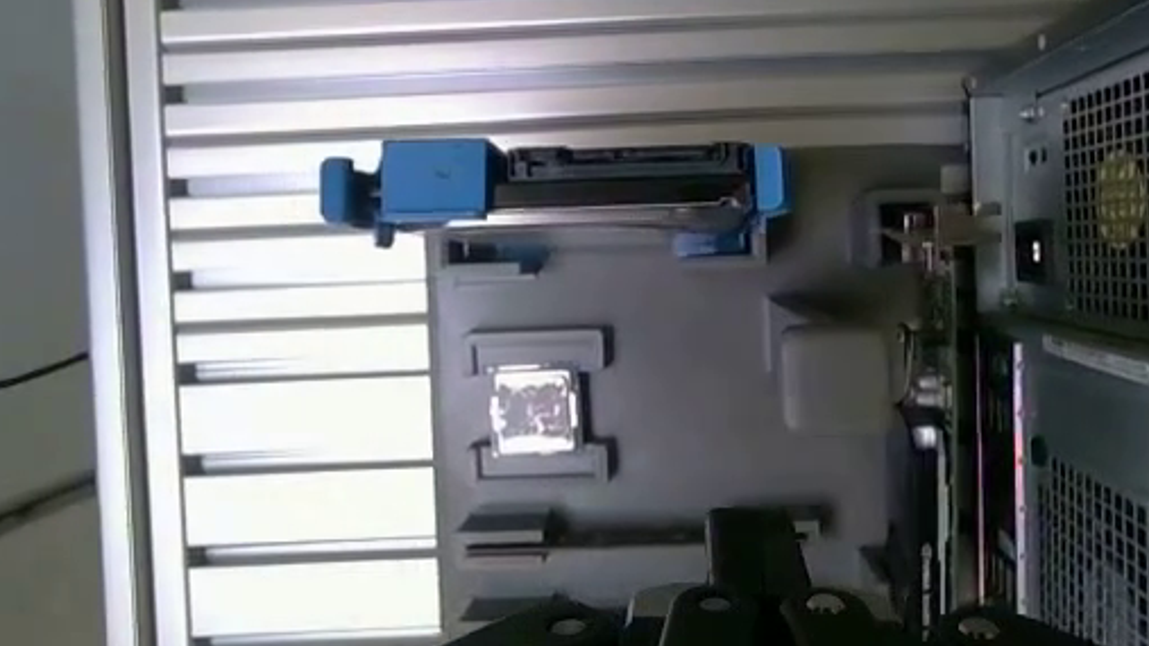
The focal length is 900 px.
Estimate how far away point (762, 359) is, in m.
0.37
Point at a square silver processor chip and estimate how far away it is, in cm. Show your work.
Location: (533, 400)
Edges: (490, 412), (579, 412)
Size in the image = 579 − 490 = 89 px
Physical size ≈ 3.5 cm
Depth = focal length × physical size ÷ size in the image = 900 × 3.5 ÷ 89 = 35.4 cm
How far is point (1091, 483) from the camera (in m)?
0.28
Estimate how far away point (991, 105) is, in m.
0.37
